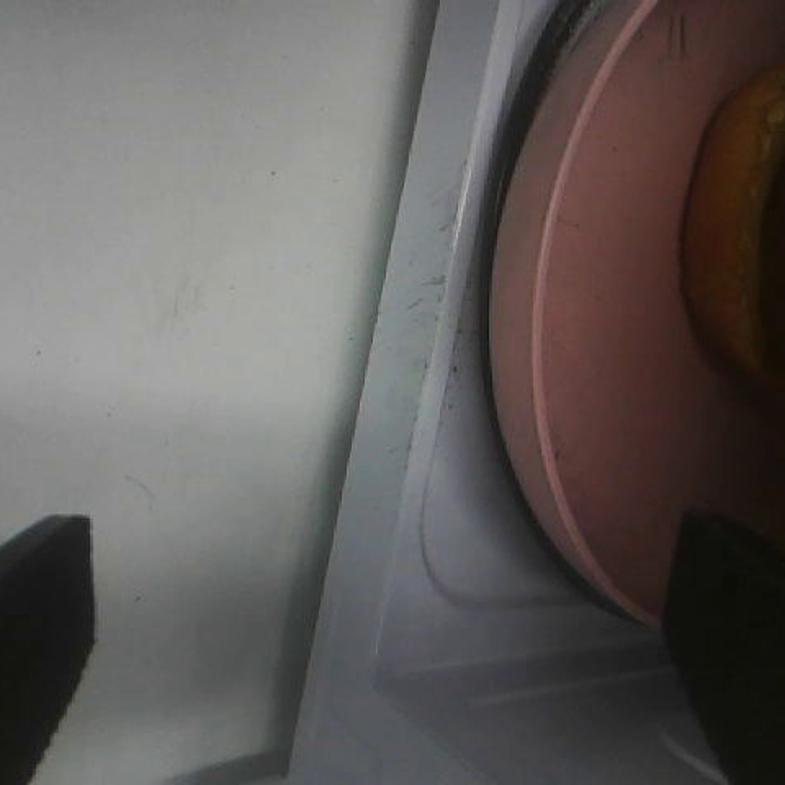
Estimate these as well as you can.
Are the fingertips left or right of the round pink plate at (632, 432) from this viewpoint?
left
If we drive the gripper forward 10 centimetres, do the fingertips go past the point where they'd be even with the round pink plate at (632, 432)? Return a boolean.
False
